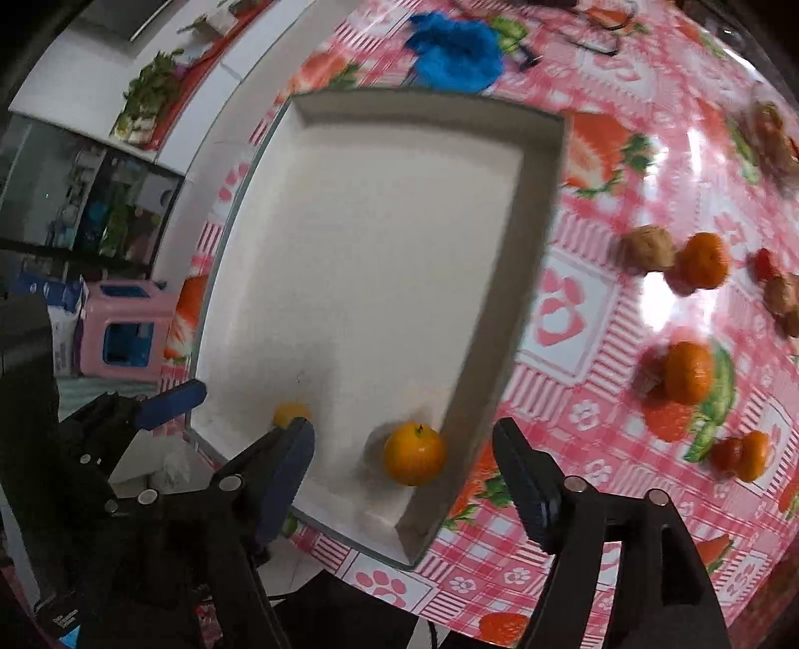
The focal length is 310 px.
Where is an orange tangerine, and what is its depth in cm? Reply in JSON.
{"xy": [413, 453], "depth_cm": 14.8}
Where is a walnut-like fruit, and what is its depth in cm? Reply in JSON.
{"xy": [649, 248], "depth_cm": 12.5}
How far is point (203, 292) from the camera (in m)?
0.227
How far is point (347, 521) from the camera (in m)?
0.172
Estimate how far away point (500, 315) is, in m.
0.165
